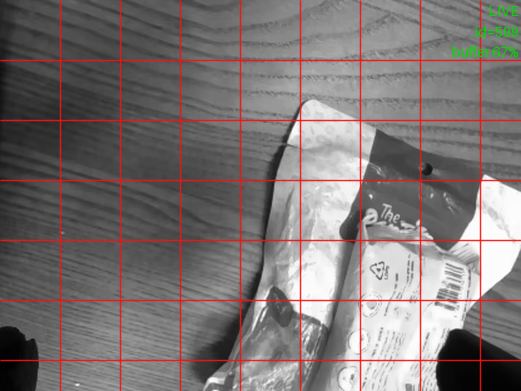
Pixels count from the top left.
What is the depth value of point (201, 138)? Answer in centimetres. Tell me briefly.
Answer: The distance between the lens and point (201, 138) is 22.2 cm.
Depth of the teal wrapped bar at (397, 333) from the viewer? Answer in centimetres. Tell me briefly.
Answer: From the lens, the teal wrapped bar at (397, 333) is about 21.0 cm away.
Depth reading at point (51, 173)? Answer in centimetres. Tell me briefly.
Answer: The range from the camera to point (51, 173) is 21.7 cm.
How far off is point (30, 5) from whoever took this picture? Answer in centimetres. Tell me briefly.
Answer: From the lens, point (30, 5) is about 19.6 cm away.
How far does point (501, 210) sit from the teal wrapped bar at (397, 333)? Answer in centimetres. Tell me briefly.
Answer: Measured point to point, the teal wrapped bar at (397, 333) and point (501, 210) are 10.0 cm apart.
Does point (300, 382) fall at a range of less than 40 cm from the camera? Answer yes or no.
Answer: Yes.
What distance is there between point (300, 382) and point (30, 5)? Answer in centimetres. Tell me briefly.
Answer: The estimated distance from point (30, 5) to point (300, 382) is 23.8 cm.
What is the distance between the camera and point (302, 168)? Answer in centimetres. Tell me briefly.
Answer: Seen from the camera, point (302, 168) lies at a depth of 21.7 cm.
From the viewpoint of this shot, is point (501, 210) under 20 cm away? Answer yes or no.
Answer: No.
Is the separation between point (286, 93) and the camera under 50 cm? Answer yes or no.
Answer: Yes.
